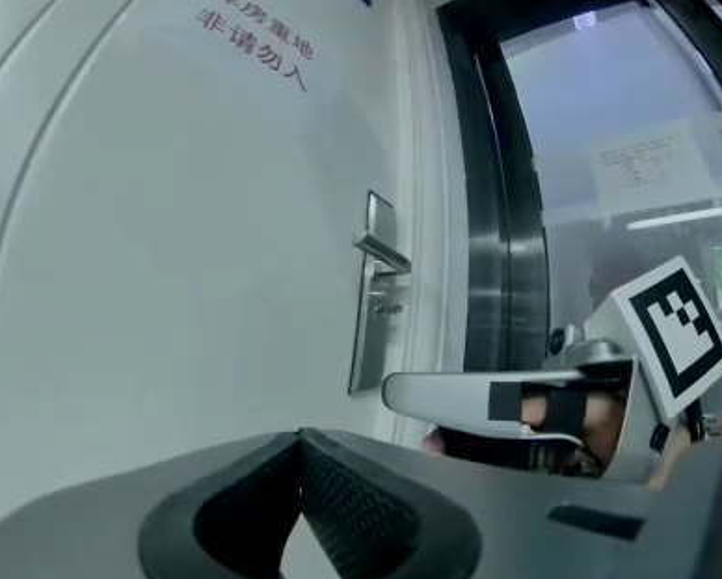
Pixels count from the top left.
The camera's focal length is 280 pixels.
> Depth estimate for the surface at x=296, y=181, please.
about 35.4 centimeters
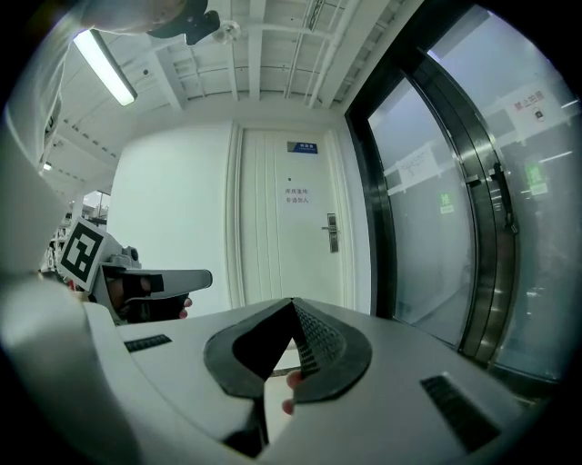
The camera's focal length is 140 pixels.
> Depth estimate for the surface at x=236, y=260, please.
about 96.7 centimeters
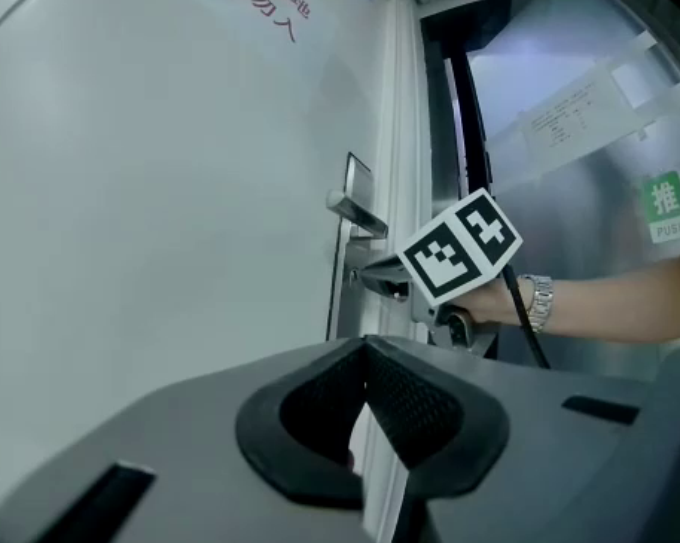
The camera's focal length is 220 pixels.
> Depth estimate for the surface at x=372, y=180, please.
about 38.9 centimeters
